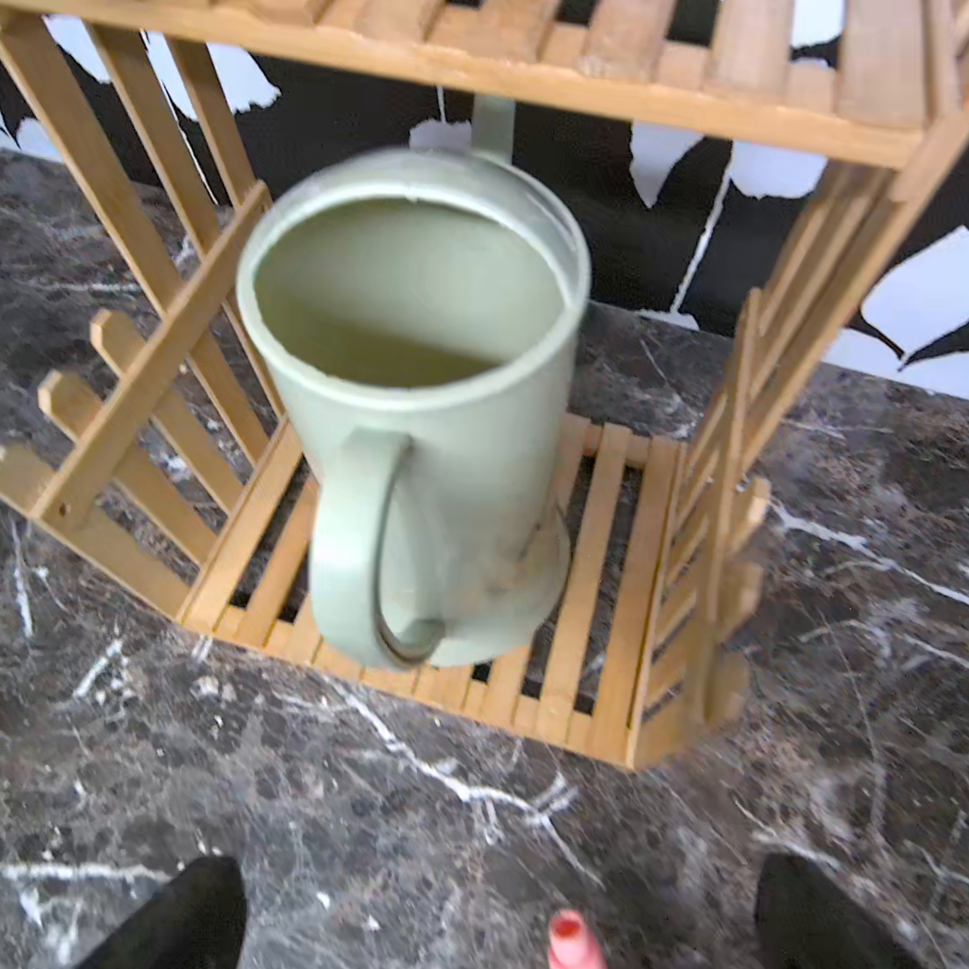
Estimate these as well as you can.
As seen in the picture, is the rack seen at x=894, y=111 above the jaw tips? Yes.
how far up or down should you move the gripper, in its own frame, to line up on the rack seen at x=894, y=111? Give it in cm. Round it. 11 cm up.
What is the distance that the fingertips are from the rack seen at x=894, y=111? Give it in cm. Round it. 18 cm.
